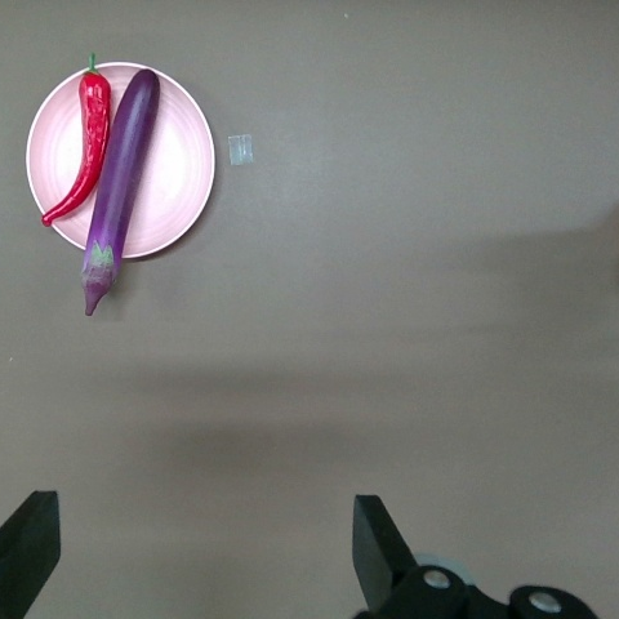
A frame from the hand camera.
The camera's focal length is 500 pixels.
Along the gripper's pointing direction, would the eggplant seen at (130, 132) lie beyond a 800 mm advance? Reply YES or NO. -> NO
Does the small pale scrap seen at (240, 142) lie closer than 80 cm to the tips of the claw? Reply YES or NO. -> YES
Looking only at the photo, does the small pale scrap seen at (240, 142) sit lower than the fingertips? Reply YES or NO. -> NO
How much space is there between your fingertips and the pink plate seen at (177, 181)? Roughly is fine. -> around 43 cm
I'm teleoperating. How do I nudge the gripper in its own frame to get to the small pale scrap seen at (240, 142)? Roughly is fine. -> right 1 cm, up 21 cm, forward 39 cm
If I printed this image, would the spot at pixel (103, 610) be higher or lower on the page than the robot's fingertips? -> lower
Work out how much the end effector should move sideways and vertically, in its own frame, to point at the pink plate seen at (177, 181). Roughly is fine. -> left 6 cm, up 17 cm
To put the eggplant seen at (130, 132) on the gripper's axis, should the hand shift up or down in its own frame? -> up
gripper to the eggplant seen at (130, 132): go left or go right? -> left
